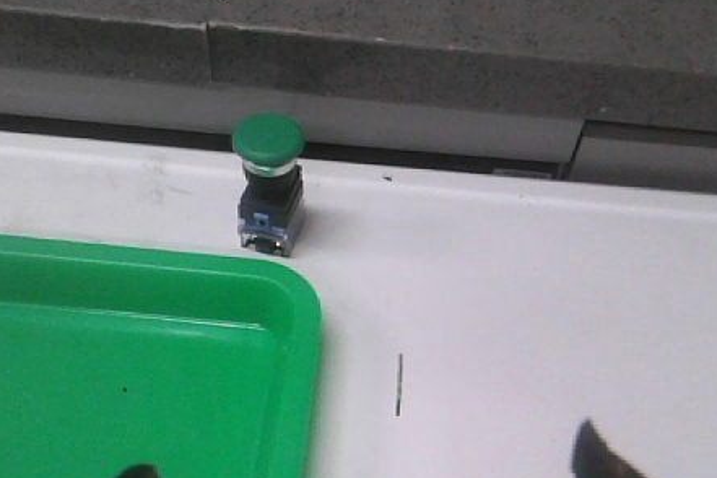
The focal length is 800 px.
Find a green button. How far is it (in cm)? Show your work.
Pixel: (269, 139)
Edges: (233, 140), (304, 140)
Apparent size = 304 - 233 = 71 px
Physical size: about 3.7 cm
Depth = focal length * physical size / apparent size = 800 * 3.7 / 71 = 41.7 cm
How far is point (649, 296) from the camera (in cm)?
46.1
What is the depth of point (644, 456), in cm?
39.7
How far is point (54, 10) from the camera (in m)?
0.442
